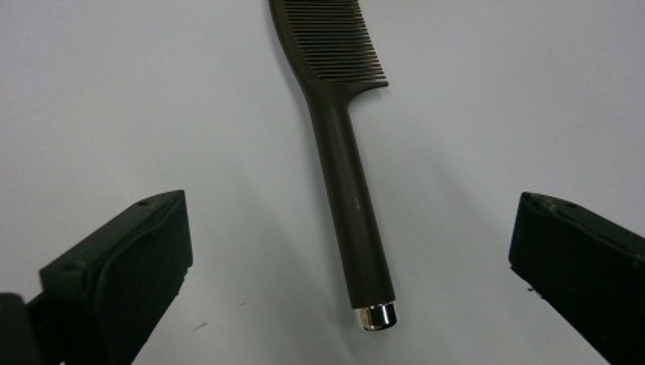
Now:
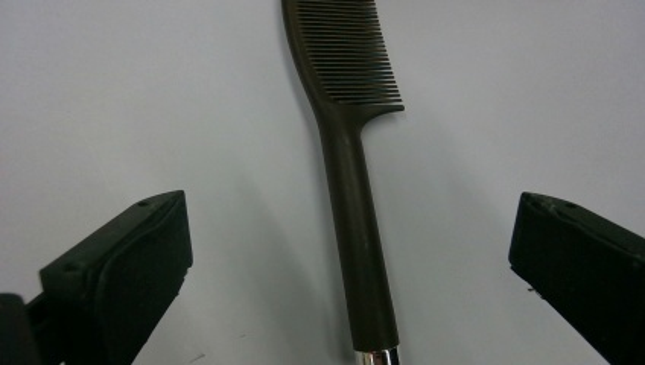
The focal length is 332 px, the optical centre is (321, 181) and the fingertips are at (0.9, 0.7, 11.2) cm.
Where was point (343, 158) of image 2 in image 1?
[331, 129]
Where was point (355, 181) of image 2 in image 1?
[344, 150]
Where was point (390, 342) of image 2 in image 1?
[386, 297]
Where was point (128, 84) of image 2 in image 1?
[126, 77]
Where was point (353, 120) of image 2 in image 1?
[340, 95]
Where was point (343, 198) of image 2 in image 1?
[333, 166]
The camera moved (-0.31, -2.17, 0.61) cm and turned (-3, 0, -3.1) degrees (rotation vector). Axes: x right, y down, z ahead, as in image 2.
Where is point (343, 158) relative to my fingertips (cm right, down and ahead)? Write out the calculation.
Match in image 1: (331, 129)
Lens distortion: small
Corrected for the turn = (331, 129) rotated by (3, 0, 3.1) degrees = (334, 112)
Shift in y = 112 - 158 = -46 px
Pixels from centre = 112 - 181 = -69 px
Depth = (focal length * move down - pixels from centre * move ahead) / shift = (332 * (-2.17) - (-69) * 0.61) / (-46) = (-720.44 - (-42.09)) / (-46) = -678.35 / (-46) = 14.7 cm
Right of the camera = (x - centre x) * depth / focal length = (343 - 321) * 14.7 / 332 = 1.0 cm
Down from the camera = (y - centre y) * depth / focal length = (158 - 181) * 14.7 / 332 = -1.0 cm
Offset = (right, down, depth) - fingertips = (1.0, -1.0, 14.7) - (0.9, 0.7, 11.2) = (0.1, -1.7, 3.5) cm
Between the fingers? no
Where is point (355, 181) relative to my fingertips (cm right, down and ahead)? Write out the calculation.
Match in image 1: (344, 150)
Lens distortion: small
Corrected for the turn = (344, 150) rotated by (3, 0, 3.1) degrees = (346, 134)
Shift in y = 134 - 181 = -47 px
Pixels from centre = 134 - 181 = -47 px
Depth = (focal length * move down - pixels from centre * move ahead) / shift = (332 * (-2.17) - (-47) * 0.61) / (-47) = (-720.44 - (-28.67)) / (-47) = -691.77 / (-47) = 14.7 cm
Right of the camera = (x - centre x) * depth / focal length = (355 - 321) * 14.7 / 332 = 1.5 cm
Down from the camera = (y - centre y) * depth / focal length = (181 - 181) * 14.7 / 332 = 0.0 cm
Offset = (right, down, depth) - fingertips = (1.5, 0.0, 14.7) - (0.9, 0.7, 11.2) = (0.6, -0.7, 3.5) cm
Between the fingers? no
